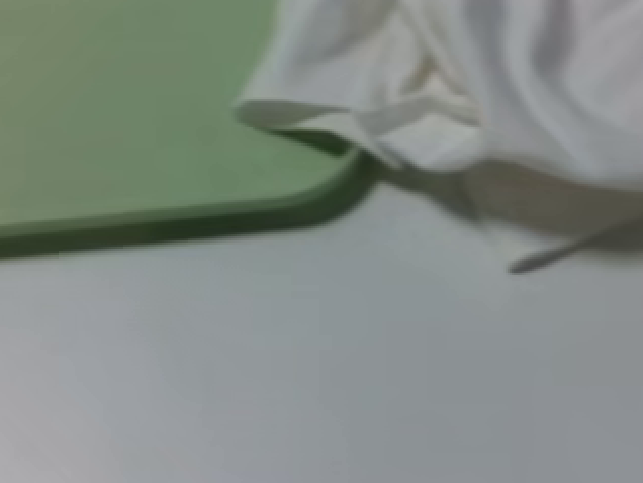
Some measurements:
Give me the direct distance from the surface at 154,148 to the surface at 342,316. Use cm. About 7.1 cm.
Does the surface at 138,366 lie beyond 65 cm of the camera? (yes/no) no
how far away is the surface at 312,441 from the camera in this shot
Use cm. 29.1 cm.
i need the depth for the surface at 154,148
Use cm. The depth is 33.2 cm.
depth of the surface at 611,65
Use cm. Around 31.3 cm.
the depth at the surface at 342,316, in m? The surface at 342,316 sits about 0.307 m away.
